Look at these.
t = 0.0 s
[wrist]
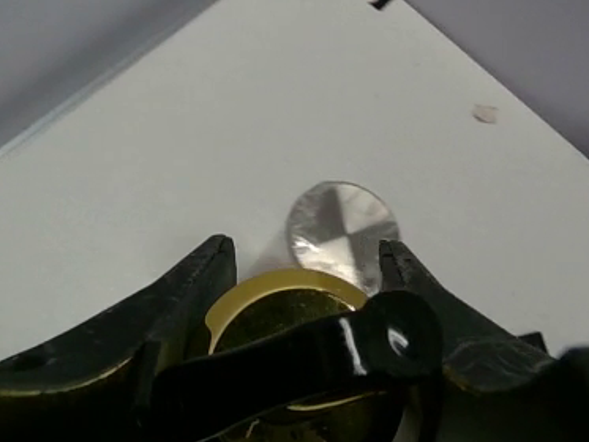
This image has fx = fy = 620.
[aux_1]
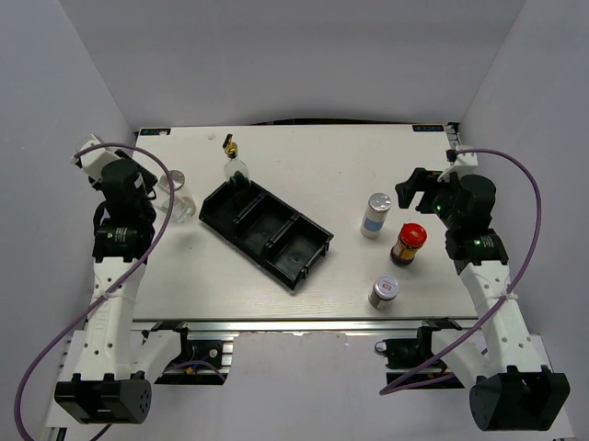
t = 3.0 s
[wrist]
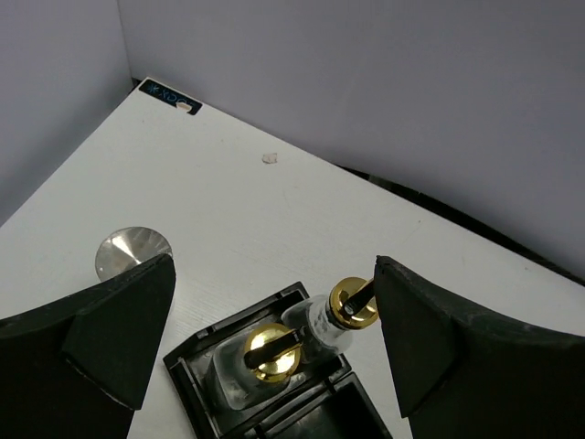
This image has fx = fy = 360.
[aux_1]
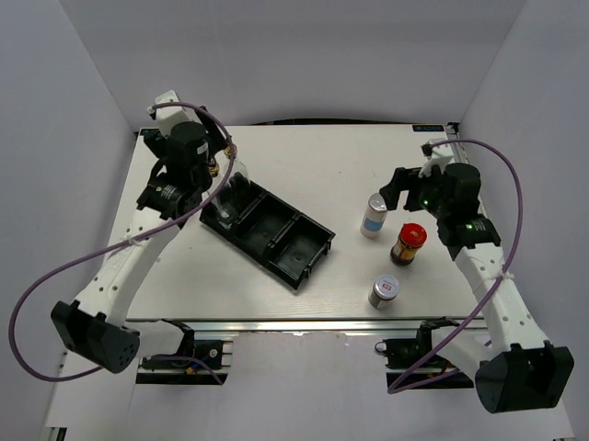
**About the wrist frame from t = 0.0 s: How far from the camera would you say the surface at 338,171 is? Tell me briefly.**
About 55.0 cm.

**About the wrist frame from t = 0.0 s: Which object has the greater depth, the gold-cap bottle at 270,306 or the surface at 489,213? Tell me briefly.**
It's the surface at 489,213.

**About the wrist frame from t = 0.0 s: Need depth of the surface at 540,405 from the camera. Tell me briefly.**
The surface at 540,405 sits about 4.3 cm away.

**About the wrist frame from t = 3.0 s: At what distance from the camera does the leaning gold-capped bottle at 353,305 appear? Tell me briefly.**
I'd say 21.6 cm.

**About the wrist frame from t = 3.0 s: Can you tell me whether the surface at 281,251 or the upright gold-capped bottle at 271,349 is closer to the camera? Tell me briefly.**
I'd say the upright gold-capped bottle at 271,349.

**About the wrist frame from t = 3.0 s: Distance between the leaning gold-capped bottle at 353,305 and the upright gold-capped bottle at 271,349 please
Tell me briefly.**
Roughly 5.7 cm in a straight line.

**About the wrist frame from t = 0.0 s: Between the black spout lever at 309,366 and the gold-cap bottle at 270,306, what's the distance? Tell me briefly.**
That's roughly 3.8 cm.

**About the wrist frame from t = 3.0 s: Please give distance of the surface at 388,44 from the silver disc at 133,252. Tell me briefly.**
Looks like 41.4 cm.

